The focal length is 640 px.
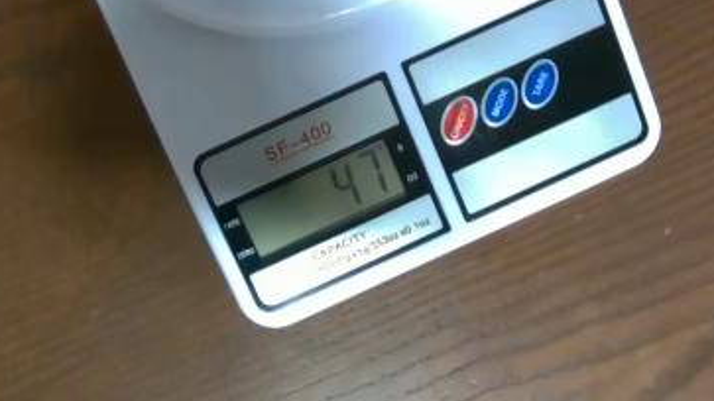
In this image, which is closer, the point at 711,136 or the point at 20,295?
the point at 20,295

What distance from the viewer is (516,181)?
0.21 m

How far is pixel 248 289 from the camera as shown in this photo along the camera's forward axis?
0.20 meters

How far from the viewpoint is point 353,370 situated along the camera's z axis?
220 mm

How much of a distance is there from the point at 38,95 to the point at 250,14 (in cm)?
8.4

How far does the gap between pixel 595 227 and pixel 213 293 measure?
13.6 centimetres

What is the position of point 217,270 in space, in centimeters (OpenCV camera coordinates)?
(-4.9, 2.4, 21.7)

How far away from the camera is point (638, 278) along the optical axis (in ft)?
0.77

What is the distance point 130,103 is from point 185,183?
0.04m

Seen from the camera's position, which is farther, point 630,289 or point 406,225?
point 630,289

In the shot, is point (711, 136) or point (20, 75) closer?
point (20, 75)

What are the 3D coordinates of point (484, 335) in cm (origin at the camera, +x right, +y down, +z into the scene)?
(4.4, 4.7, 22.6)

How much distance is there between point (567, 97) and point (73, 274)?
175mm

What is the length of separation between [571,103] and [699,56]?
0.196 feet

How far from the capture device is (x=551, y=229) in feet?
0.76

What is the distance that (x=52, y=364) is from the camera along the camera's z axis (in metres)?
0.21

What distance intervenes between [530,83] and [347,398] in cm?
12.1

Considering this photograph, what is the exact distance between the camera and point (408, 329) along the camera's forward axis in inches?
8.79

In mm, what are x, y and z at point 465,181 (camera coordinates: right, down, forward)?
(34, -6, 213)

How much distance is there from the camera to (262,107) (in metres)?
0.20

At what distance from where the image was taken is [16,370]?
0.21 m
